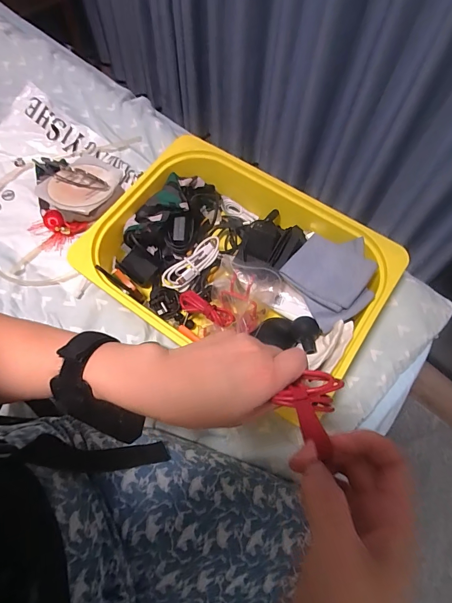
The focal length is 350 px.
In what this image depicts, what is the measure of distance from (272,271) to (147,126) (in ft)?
1.335

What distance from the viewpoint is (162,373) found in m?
0.256

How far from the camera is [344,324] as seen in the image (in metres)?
0.471

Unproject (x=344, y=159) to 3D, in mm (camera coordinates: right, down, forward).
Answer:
(389, -465, 1149)

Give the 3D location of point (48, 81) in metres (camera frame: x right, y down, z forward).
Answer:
(-0.389, -0.482, 0.771)

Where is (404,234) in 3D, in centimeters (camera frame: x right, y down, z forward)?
(56.4, -21.0, 110.8)

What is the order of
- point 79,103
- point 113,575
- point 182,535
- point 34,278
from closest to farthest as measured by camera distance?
point 113,575
point 182,535
point 34,278
point 79,103

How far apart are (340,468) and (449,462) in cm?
109.0

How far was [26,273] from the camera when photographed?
59.4 centimetres

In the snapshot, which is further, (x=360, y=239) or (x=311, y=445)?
(x=360, y=239)

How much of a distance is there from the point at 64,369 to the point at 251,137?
4.813 feet

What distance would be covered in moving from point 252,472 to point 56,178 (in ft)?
1.983

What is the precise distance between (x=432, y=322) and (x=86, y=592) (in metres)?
0.560

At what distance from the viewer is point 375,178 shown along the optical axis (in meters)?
1.077

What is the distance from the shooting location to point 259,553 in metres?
0.397

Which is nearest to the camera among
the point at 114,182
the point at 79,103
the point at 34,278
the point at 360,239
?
the point at 360,239

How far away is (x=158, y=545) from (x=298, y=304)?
0.361 m

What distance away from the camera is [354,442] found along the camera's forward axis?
0.667 ft

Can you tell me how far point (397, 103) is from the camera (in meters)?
0.891

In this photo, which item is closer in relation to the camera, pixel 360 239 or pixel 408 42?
pixel 360 239

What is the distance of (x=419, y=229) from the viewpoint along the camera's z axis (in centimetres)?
107.2

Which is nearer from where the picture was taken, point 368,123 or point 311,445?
point 311,445

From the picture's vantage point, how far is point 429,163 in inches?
36.61
